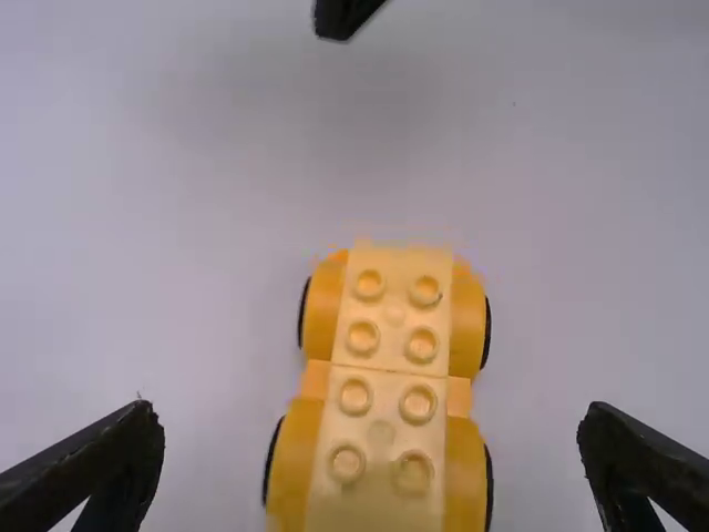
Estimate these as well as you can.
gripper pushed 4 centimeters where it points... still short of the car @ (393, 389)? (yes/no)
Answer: No.
